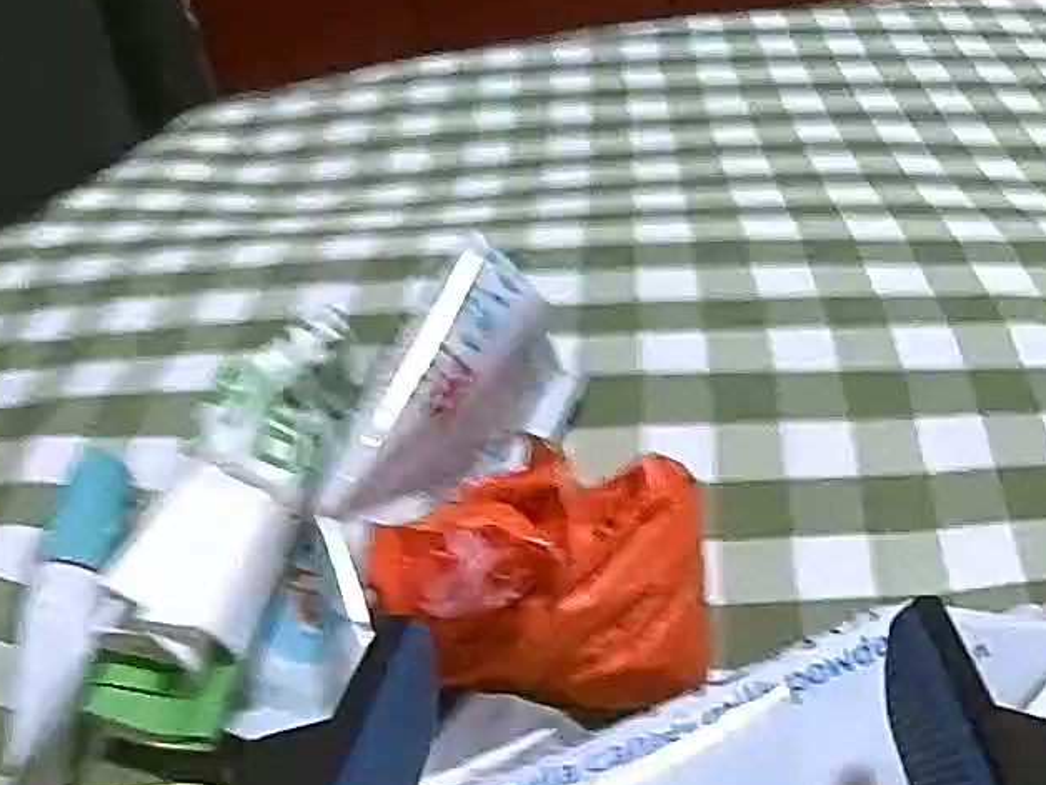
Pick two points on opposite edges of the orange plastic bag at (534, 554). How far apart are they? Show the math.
Actual size ≈ 3.6 cm
Edge pixels: (528, 463), (544, 701)
Size in the image = √((544 − 528)² + (701 − 463)²) = 239 px
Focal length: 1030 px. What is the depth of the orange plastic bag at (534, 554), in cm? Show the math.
Depth = focal length × actual size ÷ size in the image = 1030 × 3.6 ÷ 239 = 15.5 cm
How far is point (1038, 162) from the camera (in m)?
0.33
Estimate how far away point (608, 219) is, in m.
0.28
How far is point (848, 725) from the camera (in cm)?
13.3
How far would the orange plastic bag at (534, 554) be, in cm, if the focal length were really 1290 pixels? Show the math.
Depth = focal length × actual size ÷ size in the image = 1290 × 3.6 ÷ 239 = 19.4 cm
